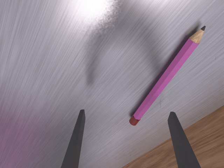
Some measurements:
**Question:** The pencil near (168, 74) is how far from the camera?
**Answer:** 4.4 inches

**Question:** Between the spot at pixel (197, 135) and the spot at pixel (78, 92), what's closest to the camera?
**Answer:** The spot at pixel (78, 92)

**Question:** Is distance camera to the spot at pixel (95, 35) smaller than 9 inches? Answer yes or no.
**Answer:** Yes

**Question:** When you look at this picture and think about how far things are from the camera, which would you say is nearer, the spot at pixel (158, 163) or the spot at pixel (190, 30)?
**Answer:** The spot at pixel (190, 30)

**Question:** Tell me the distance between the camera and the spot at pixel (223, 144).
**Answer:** 11.5 inches

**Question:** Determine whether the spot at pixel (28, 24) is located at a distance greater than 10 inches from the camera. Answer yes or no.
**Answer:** No

